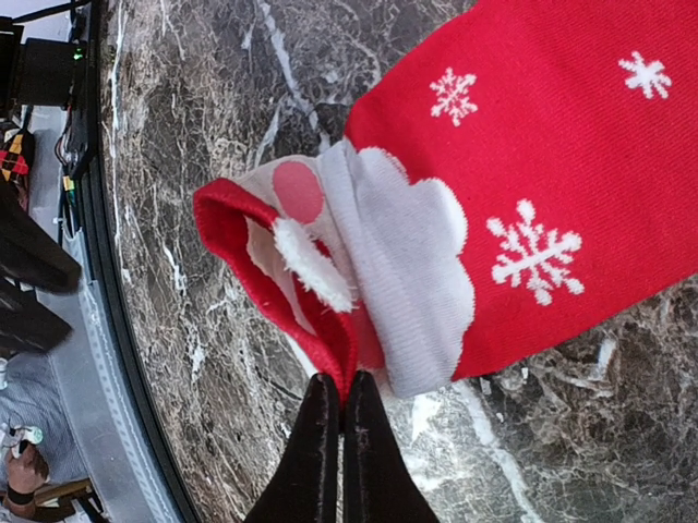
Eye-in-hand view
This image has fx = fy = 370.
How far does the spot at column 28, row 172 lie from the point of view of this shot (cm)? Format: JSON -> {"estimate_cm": 46.2}
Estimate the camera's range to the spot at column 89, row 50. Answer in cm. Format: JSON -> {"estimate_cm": 24.5}
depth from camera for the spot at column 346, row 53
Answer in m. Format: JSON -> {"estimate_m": 0.107}
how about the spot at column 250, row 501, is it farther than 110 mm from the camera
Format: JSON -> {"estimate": true}
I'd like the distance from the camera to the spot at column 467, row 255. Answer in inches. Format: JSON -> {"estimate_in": 3.3}
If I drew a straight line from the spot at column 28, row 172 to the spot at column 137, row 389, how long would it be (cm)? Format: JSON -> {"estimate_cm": 48.7}
